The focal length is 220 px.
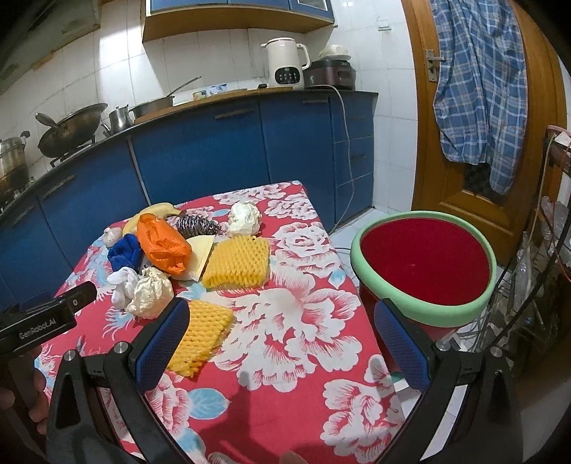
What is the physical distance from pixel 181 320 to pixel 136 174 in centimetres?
66.2

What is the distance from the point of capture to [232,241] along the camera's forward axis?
29.0 centimetres

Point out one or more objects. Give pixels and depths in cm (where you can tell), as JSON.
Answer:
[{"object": "table", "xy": [303, 321], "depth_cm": 20.1}, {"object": "yellow foam fruit net", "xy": [202, 334]}, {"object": "red bin", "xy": [425, 264], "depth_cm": 39.4}]

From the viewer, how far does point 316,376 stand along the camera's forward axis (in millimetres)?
151

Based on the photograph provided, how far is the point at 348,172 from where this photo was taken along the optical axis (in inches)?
44.90

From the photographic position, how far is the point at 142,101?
787 mm

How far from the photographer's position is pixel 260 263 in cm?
25.5

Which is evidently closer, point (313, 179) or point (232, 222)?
point (232, 222)

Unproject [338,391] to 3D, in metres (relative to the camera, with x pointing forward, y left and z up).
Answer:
(0.137, -0.043, -0.122)

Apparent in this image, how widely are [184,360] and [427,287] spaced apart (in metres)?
0.479

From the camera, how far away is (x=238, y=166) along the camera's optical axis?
0.761 m

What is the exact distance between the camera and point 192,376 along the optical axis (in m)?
0.154

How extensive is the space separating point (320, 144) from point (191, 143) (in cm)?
58.6

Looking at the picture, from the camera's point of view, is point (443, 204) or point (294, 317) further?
point (443, 204)

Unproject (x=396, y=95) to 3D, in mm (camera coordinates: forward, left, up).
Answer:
(916, -624, 781)

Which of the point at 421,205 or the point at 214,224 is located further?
the point at 421,205

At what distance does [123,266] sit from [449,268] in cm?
56.5

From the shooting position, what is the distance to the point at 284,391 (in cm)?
14.3
